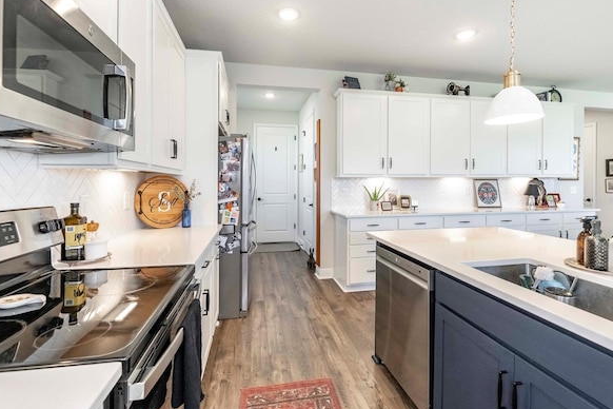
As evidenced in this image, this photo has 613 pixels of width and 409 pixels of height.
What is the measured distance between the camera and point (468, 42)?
3.19m

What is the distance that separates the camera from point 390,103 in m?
3.89

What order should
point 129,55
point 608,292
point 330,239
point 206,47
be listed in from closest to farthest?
1. point 608,292
2. point 129,55
3. point 206,47
4. point 330,239

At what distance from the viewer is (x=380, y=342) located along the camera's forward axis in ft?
7.00

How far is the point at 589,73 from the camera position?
4.01m

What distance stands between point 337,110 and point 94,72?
10.4ft

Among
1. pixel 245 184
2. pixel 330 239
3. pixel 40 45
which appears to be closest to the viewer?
pixel 40 45

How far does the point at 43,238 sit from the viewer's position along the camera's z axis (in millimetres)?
1301

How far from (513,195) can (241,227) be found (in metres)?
3.98

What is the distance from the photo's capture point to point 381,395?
188cm

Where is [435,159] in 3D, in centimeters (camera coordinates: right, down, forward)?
(166, -58, 406)

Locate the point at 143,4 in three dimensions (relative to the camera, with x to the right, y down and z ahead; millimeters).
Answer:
(-873, -1072, 1705)

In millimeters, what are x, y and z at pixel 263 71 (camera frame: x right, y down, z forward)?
(-518, -1631, 3879)

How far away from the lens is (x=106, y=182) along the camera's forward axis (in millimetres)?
1962

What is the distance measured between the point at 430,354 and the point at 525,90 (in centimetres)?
151

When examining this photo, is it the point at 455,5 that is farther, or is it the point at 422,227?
the point at 422,227

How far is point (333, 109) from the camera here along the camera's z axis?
4.07m

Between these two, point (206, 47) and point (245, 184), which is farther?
point (206, 47)

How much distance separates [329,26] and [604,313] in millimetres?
2799

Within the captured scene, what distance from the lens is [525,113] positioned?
1725 millimetres

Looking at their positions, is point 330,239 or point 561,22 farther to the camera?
point 330,239

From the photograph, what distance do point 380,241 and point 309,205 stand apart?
3.28 m

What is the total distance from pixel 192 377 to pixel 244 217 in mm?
1847
